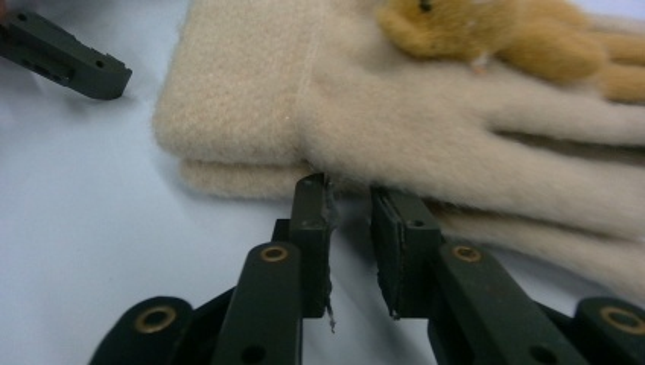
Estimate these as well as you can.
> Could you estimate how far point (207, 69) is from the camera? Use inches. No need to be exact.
~5 inches
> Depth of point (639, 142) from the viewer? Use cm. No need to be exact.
~9 centimetres
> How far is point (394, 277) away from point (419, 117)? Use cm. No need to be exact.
~4 centimetres
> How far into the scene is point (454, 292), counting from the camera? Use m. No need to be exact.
~0.06 metres
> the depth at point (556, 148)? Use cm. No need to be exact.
~10 centimetres
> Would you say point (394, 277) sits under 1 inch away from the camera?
No
